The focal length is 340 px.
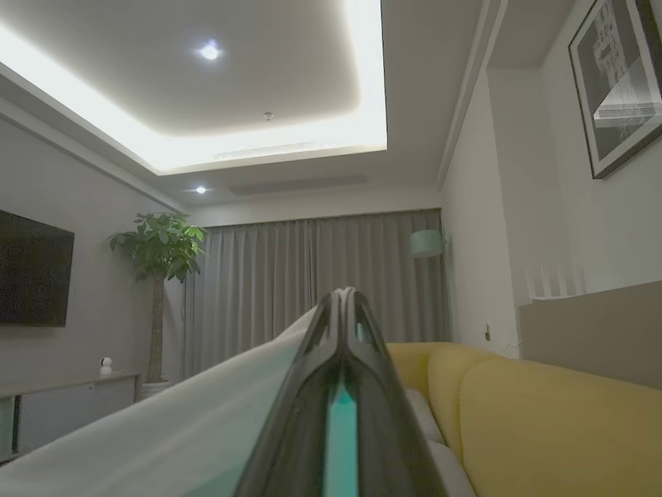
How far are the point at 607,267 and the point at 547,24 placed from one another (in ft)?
3.723

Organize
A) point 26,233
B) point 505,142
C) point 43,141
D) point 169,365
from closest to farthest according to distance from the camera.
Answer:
point 505,142
point 26,233
point 43,141
point 169,365

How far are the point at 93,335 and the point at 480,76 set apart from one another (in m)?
3.292

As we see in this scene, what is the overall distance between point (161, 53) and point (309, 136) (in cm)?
129.6

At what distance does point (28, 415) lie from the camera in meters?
1.845

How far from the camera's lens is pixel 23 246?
222.2cm

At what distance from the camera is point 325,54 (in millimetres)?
2294

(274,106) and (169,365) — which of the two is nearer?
(274,106)

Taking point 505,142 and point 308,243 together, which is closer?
point 505,142

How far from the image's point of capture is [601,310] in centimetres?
88.3

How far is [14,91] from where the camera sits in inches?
90.87

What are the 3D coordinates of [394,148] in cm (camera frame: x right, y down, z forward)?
(56.9, -88.1, 308.7)

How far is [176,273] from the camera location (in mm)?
3189

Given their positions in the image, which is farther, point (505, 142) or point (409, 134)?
point (409, 134)

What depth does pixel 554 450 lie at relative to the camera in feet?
1.747

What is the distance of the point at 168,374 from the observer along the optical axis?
11.049 feet

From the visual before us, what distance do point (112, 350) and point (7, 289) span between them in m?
0.964

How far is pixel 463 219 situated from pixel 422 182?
1.166 m

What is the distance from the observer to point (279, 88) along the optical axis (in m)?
2.616

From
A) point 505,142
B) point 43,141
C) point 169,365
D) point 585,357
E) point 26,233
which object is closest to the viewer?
point 585,357

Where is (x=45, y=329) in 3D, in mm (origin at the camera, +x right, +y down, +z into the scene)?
(-1973, 558, 2308)

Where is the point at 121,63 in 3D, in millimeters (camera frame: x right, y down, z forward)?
(-1406, -1239, 2378)

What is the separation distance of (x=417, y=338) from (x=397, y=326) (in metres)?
0.233
